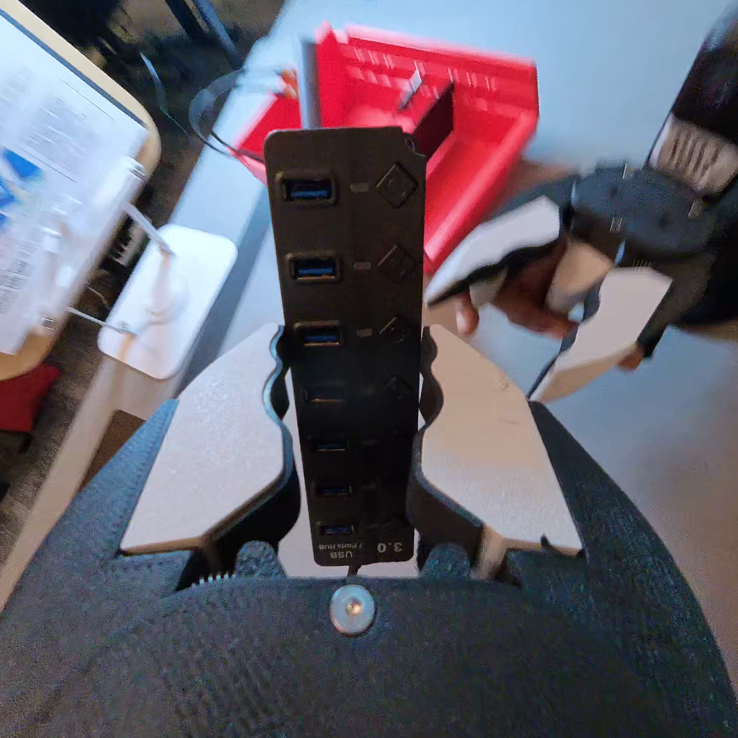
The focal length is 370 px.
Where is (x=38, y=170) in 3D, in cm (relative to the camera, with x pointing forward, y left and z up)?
(34.7, 32.8, 19.8)

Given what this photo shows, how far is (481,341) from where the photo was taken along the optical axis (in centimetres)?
40.5

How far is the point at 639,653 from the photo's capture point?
0.172ft

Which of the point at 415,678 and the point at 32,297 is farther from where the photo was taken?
the point at 32,297

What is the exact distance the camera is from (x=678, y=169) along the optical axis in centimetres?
20.2

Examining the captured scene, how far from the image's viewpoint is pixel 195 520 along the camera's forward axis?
0.212 ft

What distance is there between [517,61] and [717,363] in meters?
0.342

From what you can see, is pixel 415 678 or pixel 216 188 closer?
pixel 415 678

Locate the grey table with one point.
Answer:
(631,487)

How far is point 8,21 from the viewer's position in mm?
314

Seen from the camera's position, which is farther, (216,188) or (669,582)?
(216,188)

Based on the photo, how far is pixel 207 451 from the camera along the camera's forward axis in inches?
3.04

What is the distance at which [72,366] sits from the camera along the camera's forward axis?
5.138 feet

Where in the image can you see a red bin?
(477, 180)

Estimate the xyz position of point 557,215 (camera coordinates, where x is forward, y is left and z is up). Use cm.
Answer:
(21.1, -10.6, 8.8)

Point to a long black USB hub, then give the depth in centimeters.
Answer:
[348, 247], 11.4 centimeters

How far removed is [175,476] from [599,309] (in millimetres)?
199

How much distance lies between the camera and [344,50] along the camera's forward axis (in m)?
0.469

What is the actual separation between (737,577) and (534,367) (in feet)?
0.704

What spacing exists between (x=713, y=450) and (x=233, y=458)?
1.338ft
